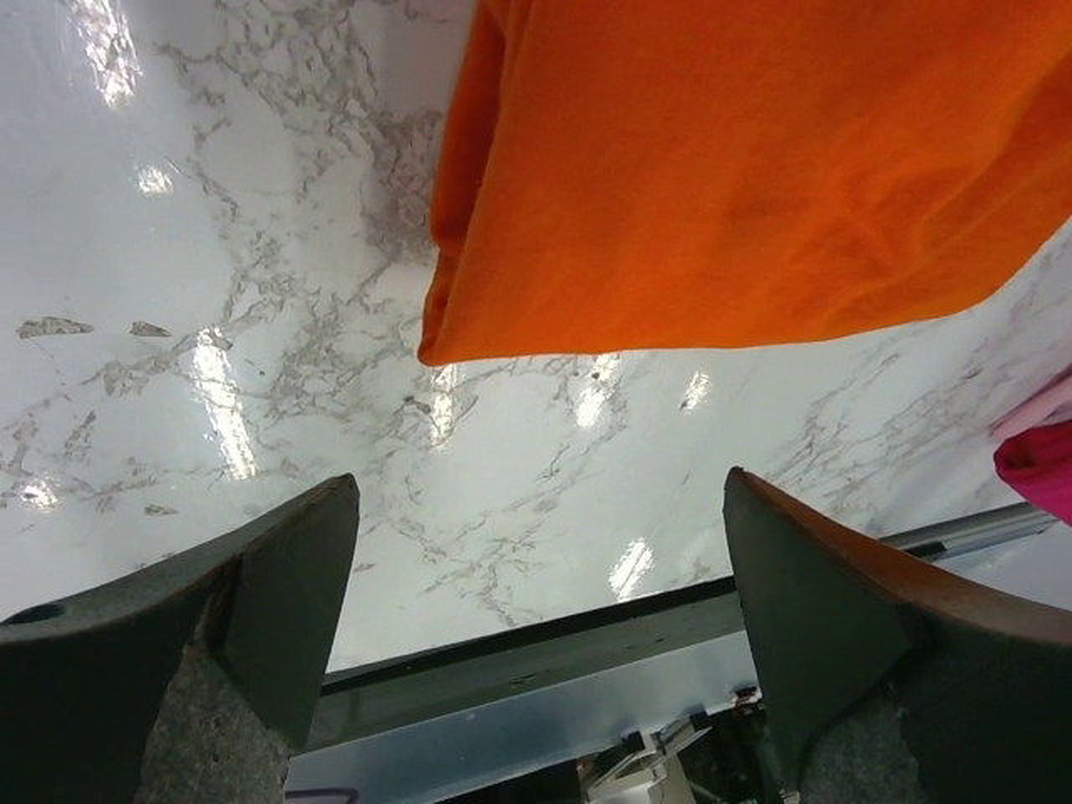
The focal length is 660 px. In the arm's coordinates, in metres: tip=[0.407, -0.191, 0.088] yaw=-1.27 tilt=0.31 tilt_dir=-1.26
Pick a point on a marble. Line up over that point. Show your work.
Marble: pixel (218, 163)
Spot straight below the gripper: (491, 362)
Gap right in the picture ~ -0.052 m
Gap up in the picture ~ 0.050 m
Picture right, in the arm's axes = (cos(yaw), sin(yaw)) = (cos(-1.27), sin(-1.27)) = (0.296, -0.955)
Picture up, in the arm's axes = (-sin(yaw), cos(yaw)) = (0.955, 0.296)
Move = gap right * picture right + gap up * picture up = -0.052 * (0.296, -0.955) + 0.050 * (0.955, 0.296) = (0.032, 0.064) m
Target = tip + move = (0.407, -0.191) + (0.032, 0.064) = (0.439, -0.127) m
Distance to move = sqrt(0.032**2 + 0.064**2) = 0.072 m
Lined up already (within 0.02 m)? 0.072 >= 0.02, so no
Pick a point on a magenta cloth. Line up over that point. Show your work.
Magenta cloth: pixel (1032, 461)
Spot straight below the gripper: (491, 362)
Gap right in the picture ~ 0.358 m
Gap up in the picture ~ -0.230 m
Picture right, in the arm's axes = (cos(yaw), sin(yaw)) = (cos(-1.27), sin(-1.27)) = (0.296, -0.955)
Picture up, in the arm's axes = (-sin(yaw), cos(yaw)) = (0.955, 0.296)
Move = gap right * picture right + gap up * picture up = 0.358 * (0.296, -0.955) + (-0.230) * (0.955, 0.296) = (-0.114, -0.410) m
Target = tip + move = (0.407, -0.191) + (-0.114, -0.410) = (0.293, -0.601) m
Distance to move = sqrt((-0.114)**2 + (-0.410)**2) = 0.426 m
Lined up already (within 0.02 m)? 0.426 >= 0.02, so no
